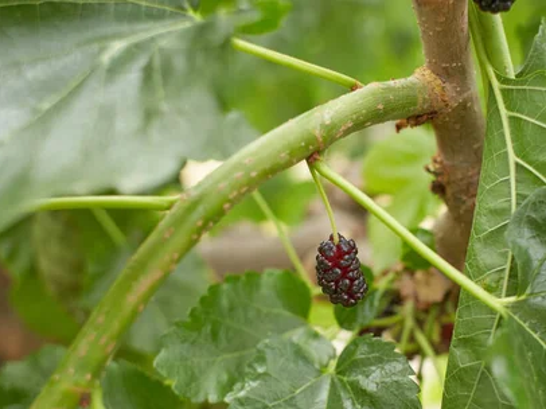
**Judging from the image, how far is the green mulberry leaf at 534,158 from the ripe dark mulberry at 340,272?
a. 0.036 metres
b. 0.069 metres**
b.

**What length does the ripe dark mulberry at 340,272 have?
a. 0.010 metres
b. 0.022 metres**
b.

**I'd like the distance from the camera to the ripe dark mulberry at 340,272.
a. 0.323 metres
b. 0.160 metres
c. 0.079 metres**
a.

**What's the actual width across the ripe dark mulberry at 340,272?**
0.013 metres

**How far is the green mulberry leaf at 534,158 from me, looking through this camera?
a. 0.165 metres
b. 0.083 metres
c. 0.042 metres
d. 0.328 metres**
d.

